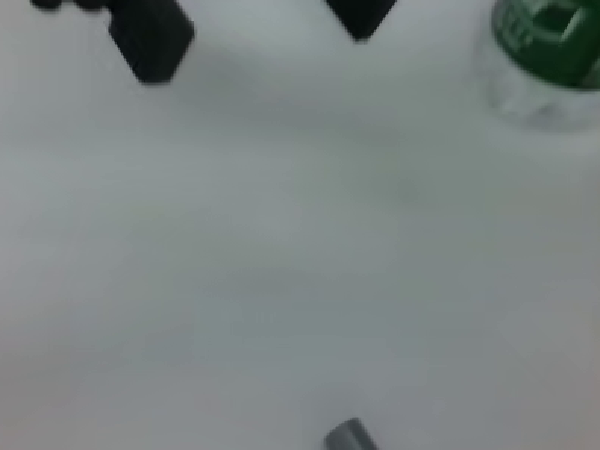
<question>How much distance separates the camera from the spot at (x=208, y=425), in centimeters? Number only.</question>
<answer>28.6</answer>
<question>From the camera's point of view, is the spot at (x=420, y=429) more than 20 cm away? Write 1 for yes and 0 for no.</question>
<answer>1</answer>
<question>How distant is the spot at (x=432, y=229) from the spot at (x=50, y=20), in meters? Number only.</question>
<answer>0.170</answer>
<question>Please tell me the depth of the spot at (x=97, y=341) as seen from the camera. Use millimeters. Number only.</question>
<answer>294</answer>
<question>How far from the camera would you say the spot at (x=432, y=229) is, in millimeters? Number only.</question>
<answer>335</answer>
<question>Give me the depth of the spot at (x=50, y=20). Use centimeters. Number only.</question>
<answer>36.0</answer>
